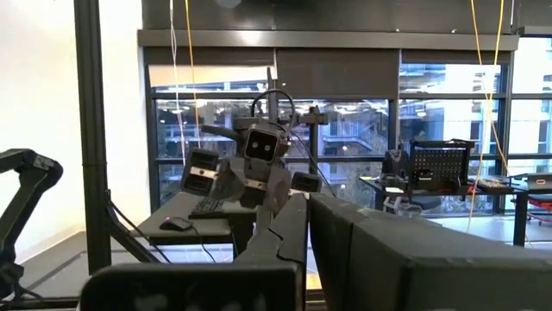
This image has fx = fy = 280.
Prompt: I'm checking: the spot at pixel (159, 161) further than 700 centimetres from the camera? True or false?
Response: False

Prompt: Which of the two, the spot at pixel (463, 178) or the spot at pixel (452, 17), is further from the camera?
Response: The spot at pixel (452, 17)

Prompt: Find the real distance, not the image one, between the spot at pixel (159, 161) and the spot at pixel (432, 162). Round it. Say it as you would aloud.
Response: Three hundred ten centimetres

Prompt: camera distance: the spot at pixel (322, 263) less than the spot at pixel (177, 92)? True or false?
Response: True

